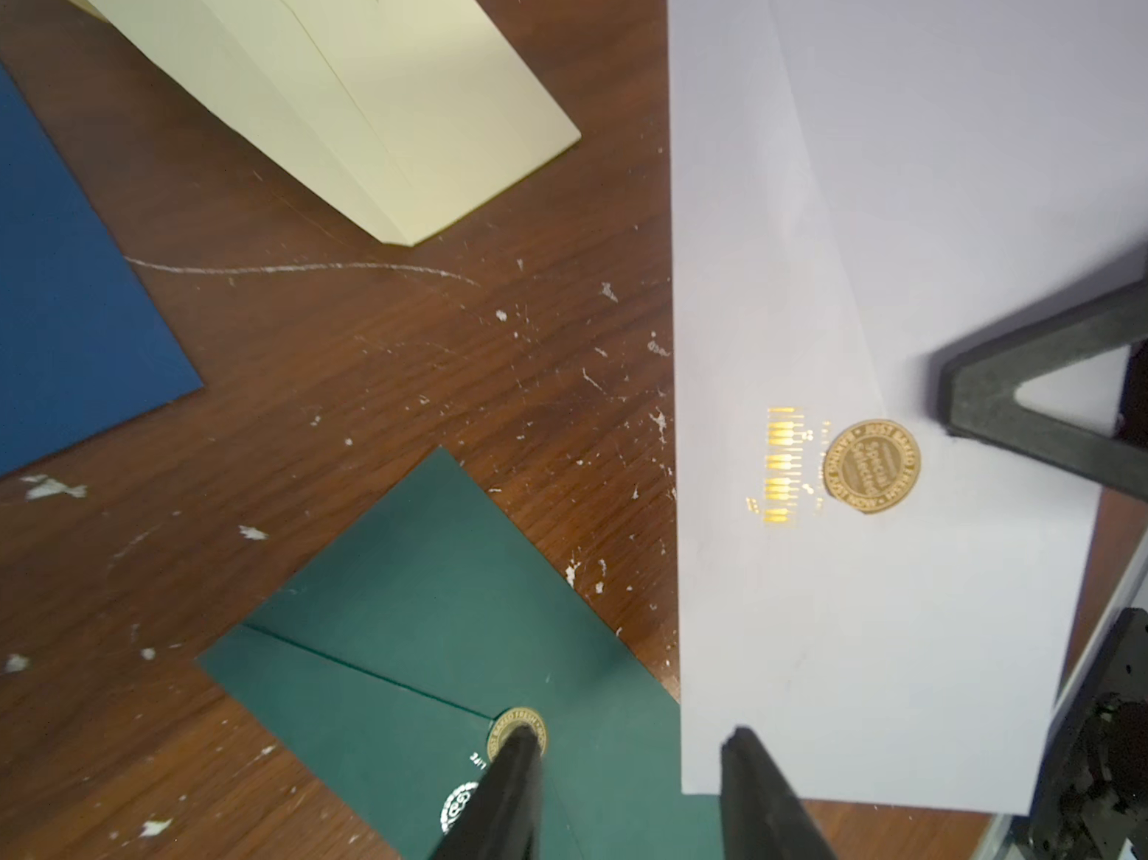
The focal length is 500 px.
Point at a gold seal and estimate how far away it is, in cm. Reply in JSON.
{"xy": [874, 456], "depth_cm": 12.6}
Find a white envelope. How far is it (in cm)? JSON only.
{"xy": [918, 133], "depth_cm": 10.3}
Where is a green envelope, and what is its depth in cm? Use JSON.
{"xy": [427, 628], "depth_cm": 19.7}
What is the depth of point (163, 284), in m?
0.184
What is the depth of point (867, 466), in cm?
12.7
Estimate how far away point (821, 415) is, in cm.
12.3
